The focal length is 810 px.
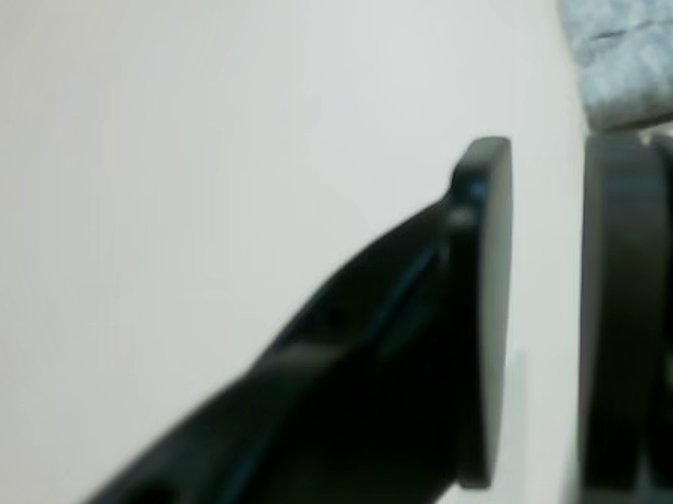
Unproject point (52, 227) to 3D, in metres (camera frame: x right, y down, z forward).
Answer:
(-0.070, -0.007, 0.242)

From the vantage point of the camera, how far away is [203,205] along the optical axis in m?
0.213

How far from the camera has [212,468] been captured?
7.0cm

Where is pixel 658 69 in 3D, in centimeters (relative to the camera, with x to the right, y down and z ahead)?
(6.2, -3.6, 14.9)

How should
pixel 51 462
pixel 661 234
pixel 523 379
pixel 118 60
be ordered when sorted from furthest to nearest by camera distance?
pixel 118 60
pixel 51 462
pixel 523 379
pixel 661 234

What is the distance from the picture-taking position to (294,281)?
0.589ft

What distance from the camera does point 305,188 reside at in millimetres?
197

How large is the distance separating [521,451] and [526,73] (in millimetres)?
92

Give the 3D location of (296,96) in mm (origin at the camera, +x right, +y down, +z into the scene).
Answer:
(-9, -41, 223)

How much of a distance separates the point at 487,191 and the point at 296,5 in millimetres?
171

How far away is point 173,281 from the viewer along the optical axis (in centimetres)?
20.1

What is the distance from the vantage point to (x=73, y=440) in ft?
0.607

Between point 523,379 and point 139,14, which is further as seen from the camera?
point 139,14

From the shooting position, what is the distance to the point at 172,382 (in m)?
0.180

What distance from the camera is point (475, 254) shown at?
0.303 ft

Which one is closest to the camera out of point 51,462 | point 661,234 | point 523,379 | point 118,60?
point 661,234

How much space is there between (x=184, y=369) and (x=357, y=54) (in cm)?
9.3

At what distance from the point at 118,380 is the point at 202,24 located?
0.129 m

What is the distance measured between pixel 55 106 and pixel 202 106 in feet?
0.215

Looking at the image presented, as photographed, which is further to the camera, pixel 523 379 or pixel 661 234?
pixel 523 379

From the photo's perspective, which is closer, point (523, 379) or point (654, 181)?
point (654, 181)

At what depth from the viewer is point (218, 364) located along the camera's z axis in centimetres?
17.7

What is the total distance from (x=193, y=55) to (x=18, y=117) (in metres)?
0.066
